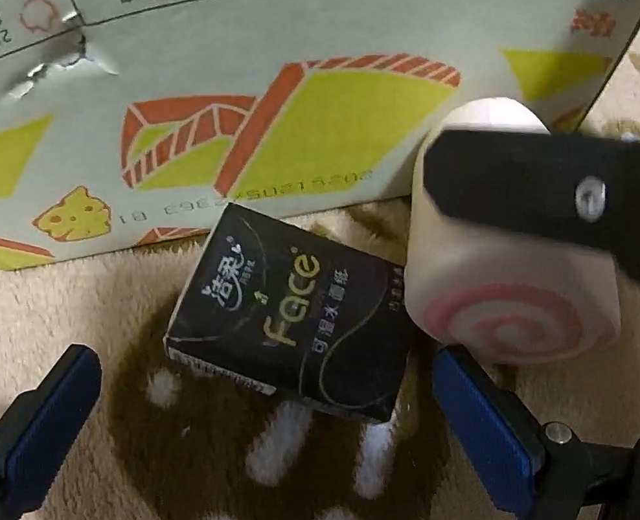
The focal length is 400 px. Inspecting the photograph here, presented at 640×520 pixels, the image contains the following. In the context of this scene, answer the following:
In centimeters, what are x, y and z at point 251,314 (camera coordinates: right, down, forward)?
(-1.8, 1.4, 10.4)

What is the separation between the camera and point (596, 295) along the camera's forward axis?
0.269ft

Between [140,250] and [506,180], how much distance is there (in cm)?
12.1

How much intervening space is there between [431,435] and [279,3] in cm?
12.6

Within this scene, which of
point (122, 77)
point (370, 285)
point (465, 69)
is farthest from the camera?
point (370, 285)

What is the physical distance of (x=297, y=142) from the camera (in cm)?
10.4

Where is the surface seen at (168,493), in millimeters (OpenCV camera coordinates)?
(-44, 74, 103)

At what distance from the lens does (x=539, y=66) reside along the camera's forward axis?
0.317ft

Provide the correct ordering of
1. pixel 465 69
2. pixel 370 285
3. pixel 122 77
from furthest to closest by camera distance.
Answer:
pixel 370 285, pixel 465 69, pixel 122 77

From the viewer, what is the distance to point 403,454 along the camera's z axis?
0.378ft

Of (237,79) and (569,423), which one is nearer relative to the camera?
(237,79)

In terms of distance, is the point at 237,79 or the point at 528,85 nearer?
the point at 237,79

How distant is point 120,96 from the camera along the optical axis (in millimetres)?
73

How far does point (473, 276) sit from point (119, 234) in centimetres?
10.8

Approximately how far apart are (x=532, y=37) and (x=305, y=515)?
0.151 meters

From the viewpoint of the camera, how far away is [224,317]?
10.2 cm

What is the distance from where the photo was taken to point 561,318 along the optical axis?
9.0cm

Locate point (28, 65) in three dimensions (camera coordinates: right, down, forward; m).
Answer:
(-0.056, -0.038, 0.056)

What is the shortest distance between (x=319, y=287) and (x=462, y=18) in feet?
0.260

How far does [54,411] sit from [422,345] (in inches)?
4.37

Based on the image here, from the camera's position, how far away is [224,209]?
0.124 meters

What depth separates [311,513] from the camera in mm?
105

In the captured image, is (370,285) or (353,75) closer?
(353,75)
